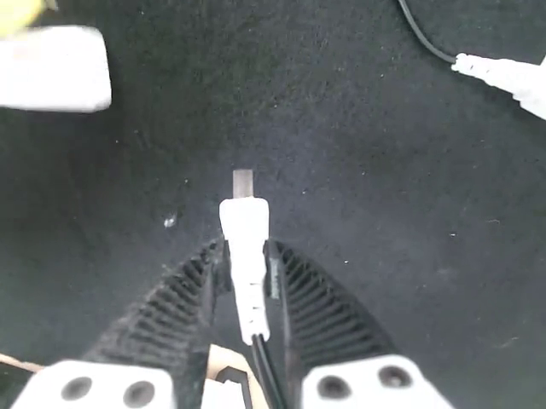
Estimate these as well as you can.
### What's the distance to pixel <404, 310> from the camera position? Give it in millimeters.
219 millimeters

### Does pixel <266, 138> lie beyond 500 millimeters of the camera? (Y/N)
N

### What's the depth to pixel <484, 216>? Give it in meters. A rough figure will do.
0.20 meters

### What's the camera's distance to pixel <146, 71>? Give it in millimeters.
179 millimeters

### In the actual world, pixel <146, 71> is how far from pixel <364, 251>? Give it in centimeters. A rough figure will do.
14 centimeters

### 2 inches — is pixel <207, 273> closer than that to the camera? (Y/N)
N

